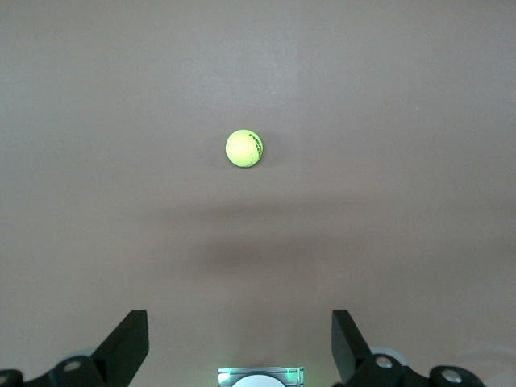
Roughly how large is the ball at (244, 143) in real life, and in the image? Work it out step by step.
Physical size ≈ 6.6 cm
Edges: (244, 129), (244, 167)
Size in pixels = 167 − 129 = 38 px
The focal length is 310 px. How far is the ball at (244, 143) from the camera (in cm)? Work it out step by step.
Distance from the camera = focal length × physical size / size in pixels = 310 × 6.6 / 38 = 53.8 cm
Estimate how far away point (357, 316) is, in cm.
66.5
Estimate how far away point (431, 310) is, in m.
0.662
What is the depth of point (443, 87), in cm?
56.4
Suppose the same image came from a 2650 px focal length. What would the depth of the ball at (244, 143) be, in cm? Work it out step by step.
Distance from the camera = focal length × physical size / size in pixels = 2650 × 6.6 / 38 = 460.3 cm
